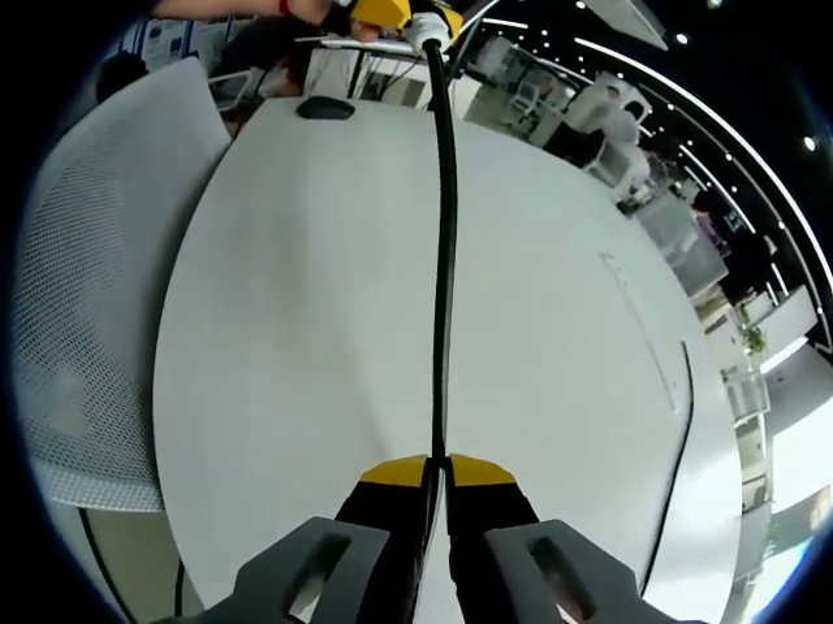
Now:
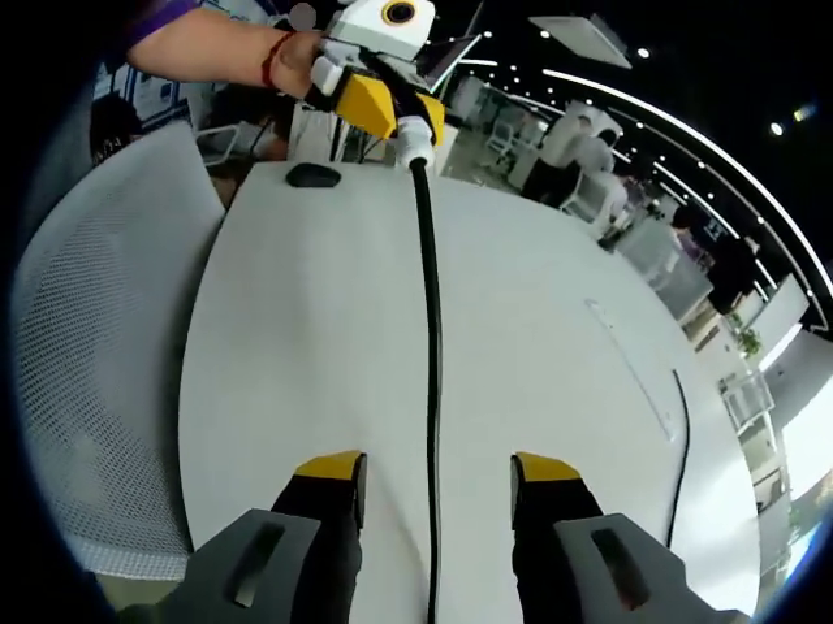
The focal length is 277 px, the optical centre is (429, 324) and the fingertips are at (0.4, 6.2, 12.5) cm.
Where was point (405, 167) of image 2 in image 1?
[417, 51]
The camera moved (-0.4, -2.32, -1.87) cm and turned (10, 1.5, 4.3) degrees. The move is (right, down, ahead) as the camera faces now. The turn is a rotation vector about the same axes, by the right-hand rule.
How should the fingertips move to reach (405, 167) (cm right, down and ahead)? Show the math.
Match in image 1: (417, 51)
Lens distortion: too large to triangulate
Depth ≈ 10.7 cm
Right of the camera ≈ -1.1 cm
Down from the camera ≈ -6.9 cm
From the fingertips = (right, down, depth) - fingertips = (-1.1, -6.9, 10.7) - (0.4, 6.2, 12.5) = (-1.5, -13.1, -1.8) cm
If I closed now, would that point be between the fingertips? no
